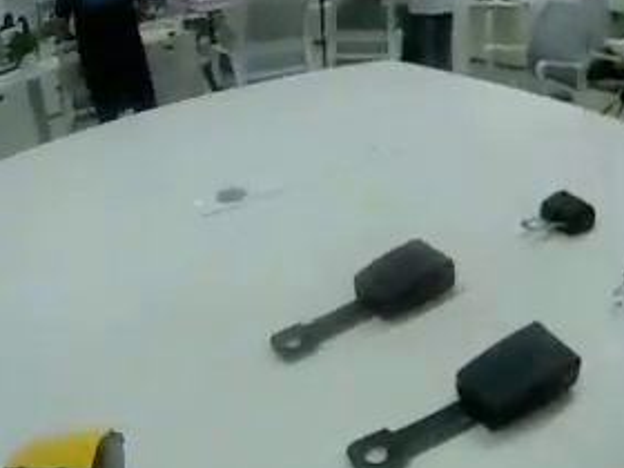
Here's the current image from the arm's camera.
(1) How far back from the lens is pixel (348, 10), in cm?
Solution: 342.9cm.
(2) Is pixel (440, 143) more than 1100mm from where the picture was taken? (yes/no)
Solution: No.
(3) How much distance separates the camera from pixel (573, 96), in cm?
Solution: 248.8cm.
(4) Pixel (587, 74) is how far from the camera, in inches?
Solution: 96.1in.
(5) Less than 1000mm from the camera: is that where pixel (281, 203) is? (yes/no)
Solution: Yes.
